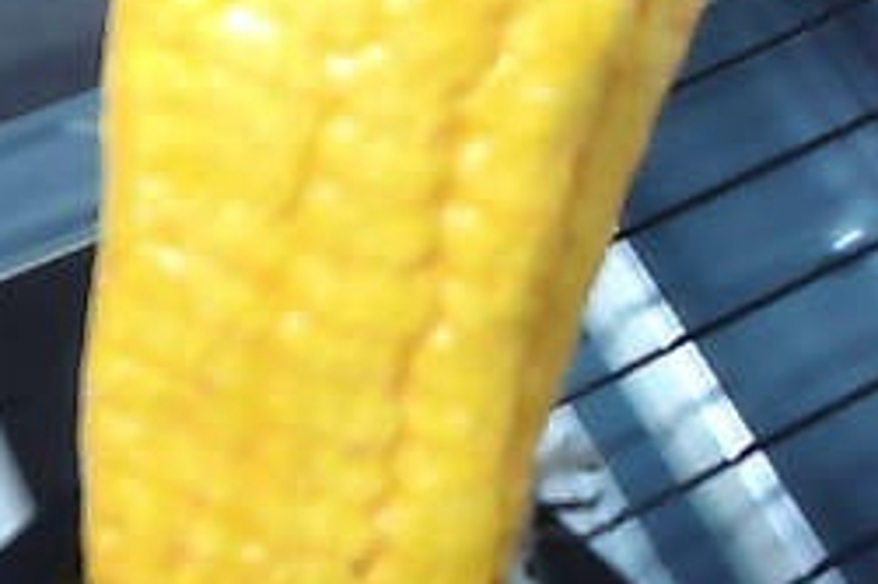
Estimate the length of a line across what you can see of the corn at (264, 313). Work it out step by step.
True size ≈ 3.1 cm
Opposite edges: (91, 299), (575, 338)
Apparent size = √((575 − 91)² + (338 − 299)²) = 486 px
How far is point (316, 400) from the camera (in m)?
0.10
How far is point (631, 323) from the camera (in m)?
0.37
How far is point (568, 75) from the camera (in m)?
0.09
